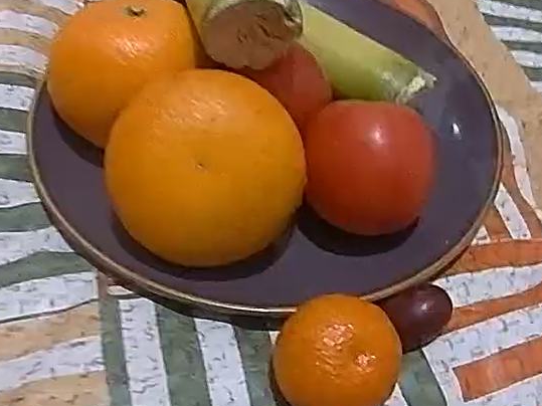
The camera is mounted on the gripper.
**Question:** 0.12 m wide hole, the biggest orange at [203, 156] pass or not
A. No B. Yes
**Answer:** B

